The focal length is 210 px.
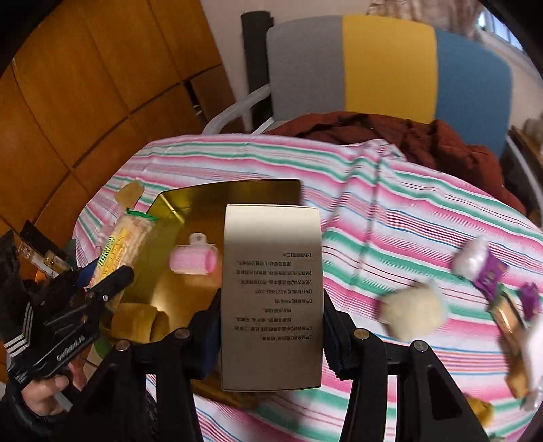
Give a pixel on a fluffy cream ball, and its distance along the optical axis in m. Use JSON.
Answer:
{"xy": [412, 315], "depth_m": 0.157}

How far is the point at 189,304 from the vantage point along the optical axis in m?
0.261

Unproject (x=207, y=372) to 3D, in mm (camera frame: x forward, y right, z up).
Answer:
(68, -25, -53)

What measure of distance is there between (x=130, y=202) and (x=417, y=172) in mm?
656

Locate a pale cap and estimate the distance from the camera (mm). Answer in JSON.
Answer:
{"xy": [193, 260], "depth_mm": 258}

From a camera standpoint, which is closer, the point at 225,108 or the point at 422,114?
the point at 422,114

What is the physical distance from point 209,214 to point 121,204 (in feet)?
0.993

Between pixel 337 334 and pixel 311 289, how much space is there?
0.091 ft

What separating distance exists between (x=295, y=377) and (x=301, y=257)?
61 mm

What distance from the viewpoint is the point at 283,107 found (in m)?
0.874

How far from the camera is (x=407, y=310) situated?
163mm

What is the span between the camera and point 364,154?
349 mm

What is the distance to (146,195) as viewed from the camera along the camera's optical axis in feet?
1.537

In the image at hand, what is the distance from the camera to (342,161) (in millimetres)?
359

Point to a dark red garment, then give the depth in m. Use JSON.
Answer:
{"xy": [424, 139], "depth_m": 0.473}

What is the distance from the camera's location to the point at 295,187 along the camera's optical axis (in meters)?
0.279

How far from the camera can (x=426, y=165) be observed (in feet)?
1.454

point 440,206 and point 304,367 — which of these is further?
point 440,206

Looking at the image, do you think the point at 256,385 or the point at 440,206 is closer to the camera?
the point at 256,385

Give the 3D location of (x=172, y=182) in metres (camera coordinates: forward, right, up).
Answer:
(0.460, -0.240, 0.137)
